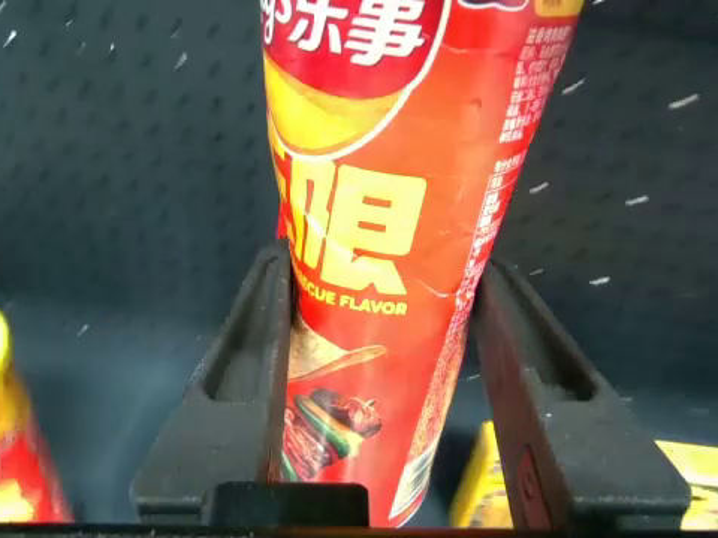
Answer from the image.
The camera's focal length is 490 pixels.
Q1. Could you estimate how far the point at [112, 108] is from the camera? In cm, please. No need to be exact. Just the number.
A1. 36

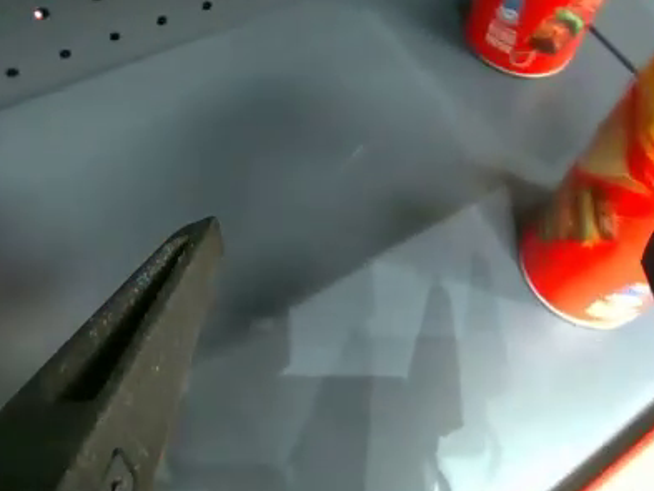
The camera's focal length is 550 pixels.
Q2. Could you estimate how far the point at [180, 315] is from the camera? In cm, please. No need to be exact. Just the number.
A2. 11

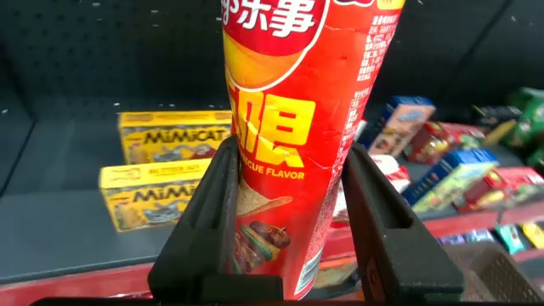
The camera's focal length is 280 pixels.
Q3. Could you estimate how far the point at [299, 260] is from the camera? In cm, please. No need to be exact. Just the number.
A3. 13

